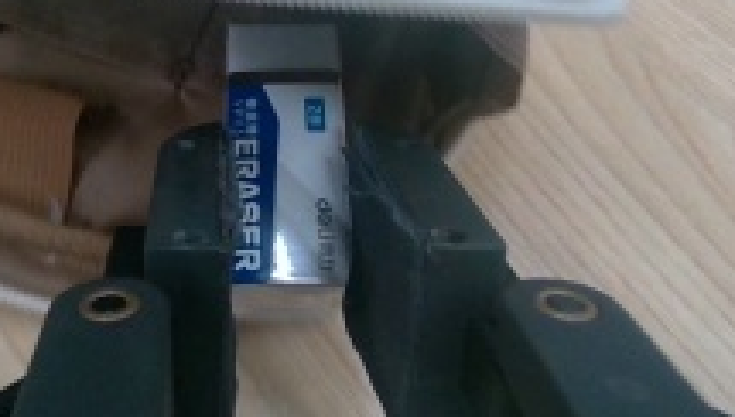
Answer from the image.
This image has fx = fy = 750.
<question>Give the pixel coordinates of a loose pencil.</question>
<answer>Not in the image</answer>
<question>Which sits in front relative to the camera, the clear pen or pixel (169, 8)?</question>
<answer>Can't see any clear pen</answer>
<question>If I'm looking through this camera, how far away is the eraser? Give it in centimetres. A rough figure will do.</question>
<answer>9</answer>
